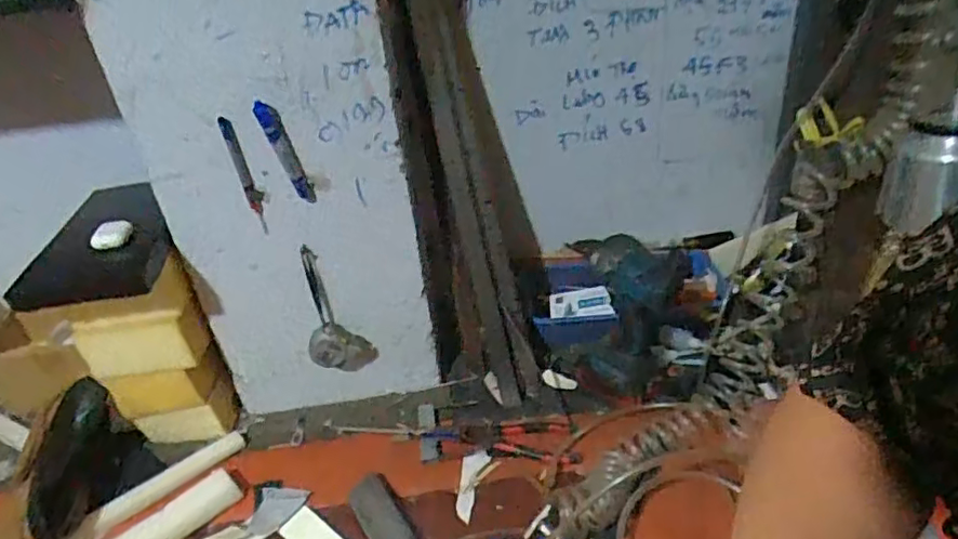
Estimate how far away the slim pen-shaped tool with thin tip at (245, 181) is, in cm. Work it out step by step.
Edges: (217, 118), (267, 227)
Physical size ≈ 15.0 cm
Apparent size = sqrt((267 - 217)^2 + (227 - 118)^2) = 120 px
Focal length ≈ 640 px
Depth = focal length * physical size / apparent size = 640 * 15.0 / 120 = 80.0 cm
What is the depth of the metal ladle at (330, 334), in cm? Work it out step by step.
Edges: (300, 248), (374, 360)
Physical size ≈ 19.4 cm
Apparent size = sqrt((374 - 300)^2 + (360 - 248)^2) = 134 px
Depth = focal length * physical size / apparent size = 640 * 19.4 / 134 = 92.7 cm
